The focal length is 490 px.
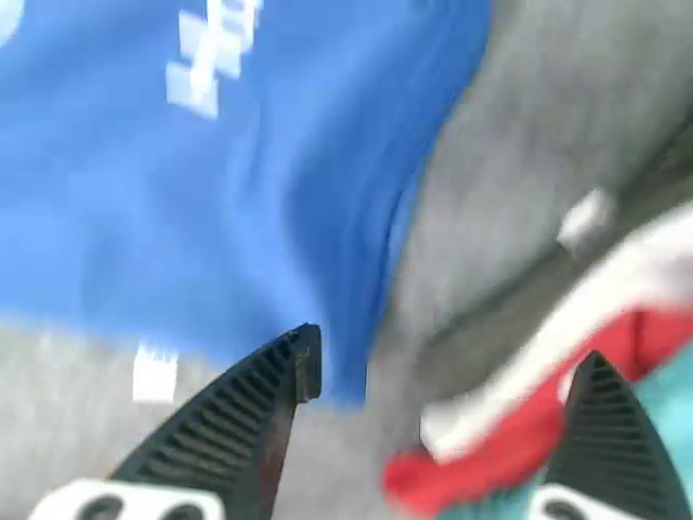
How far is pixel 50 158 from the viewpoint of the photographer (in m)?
0.168

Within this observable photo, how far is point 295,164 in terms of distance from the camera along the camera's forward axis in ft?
0.536

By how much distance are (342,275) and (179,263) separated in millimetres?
63

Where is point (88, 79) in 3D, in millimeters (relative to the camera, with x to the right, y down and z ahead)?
(-86, -58, 156)

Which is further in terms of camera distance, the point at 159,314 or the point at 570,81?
the point at 159,314

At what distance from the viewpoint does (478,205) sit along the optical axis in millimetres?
172

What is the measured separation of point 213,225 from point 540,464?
0.449 ft

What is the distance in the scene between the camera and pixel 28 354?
0.204 metres

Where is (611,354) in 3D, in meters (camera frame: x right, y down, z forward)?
(0.078, 0.029, 0.150)

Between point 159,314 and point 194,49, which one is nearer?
point 194,49

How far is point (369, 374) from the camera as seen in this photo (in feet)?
0.675

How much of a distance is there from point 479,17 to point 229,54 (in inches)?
3.02

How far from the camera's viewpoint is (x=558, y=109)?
0.516 ft

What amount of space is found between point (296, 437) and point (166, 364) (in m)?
0.065

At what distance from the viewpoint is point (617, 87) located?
0.504ft

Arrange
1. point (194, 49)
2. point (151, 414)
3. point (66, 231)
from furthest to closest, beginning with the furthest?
point (151, 414)
point (66, 231)
point (194, 49)

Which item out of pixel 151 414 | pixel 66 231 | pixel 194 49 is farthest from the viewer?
pixel 151 414

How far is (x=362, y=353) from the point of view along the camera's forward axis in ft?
0.589

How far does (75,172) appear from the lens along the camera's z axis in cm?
17.0

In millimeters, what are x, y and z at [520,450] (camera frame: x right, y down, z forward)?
(52, 61, 157)

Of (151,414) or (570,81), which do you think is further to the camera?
(151,414)

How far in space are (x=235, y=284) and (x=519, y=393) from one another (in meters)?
0.110

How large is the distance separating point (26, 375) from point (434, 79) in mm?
204
